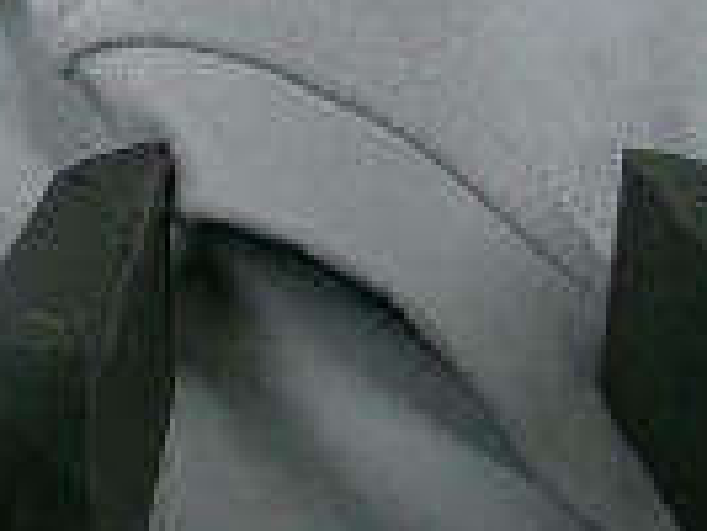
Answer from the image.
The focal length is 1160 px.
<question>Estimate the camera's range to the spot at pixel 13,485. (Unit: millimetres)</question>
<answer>In camera coordinates, the spot at pixel 13,485 has a depth of 71 millimetres.</answer>
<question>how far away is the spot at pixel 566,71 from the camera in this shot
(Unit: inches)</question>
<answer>The camera is separated from the spot at pixel 566,71 by 5.0 inches.</answer>
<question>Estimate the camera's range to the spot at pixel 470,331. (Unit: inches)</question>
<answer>Seen from the camera, the spot at pixel 470,331 lies at a depth of 4.1 inches.</answer>
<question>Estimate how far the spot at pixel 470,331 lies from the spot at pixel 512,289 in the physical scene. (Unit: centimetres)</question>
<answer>Measured in 3D, the distance from the spot at pixel 512,289 to the spot at pixel 470,331 is 0.7 centimetres.</answer>
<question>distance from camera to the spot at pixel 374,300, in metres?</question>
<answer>The estimated depth of the spot at pixel 374,300 from the camera is 0.109 metres.</answer>
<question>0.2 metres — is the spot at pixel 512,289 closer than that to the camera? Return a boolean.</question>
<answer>true</answer>
